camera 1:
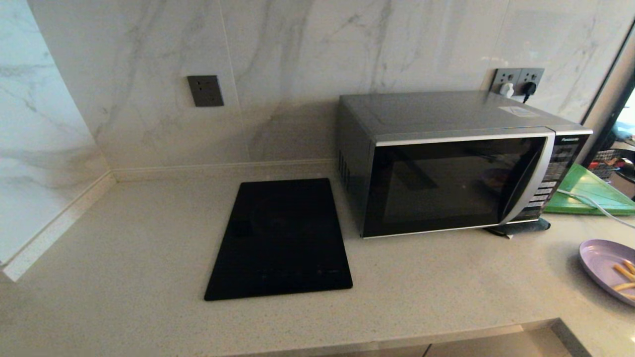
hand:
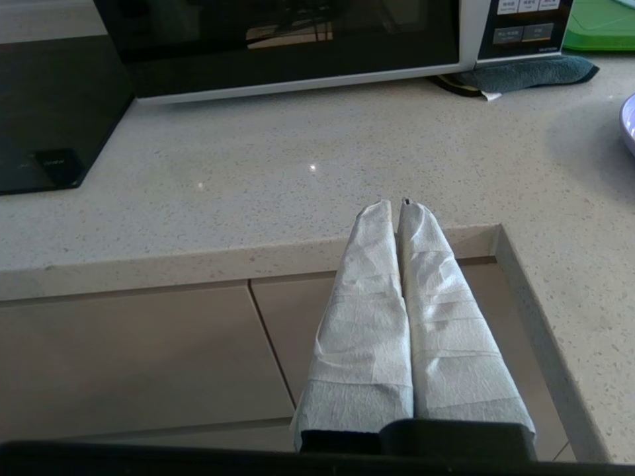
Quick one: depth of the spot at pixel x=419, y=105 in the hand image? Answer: About 0.468 m from the camera.
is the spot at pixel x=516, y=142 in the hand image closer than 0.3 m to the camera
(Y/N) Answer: N
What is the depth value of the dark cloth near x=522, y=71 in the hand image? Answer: About 0.462 m from the camera.
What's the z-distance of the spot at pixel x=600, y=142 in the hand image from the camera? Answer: 0.382 m, roughly.
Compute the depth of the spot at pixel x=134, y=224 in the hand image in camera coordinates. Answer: The depth is 0.381 m.
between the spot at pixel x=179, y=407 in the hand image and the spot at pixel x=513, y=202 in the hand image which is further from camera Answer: It would be the spot at pixel x=179, y=407 in the hand image.
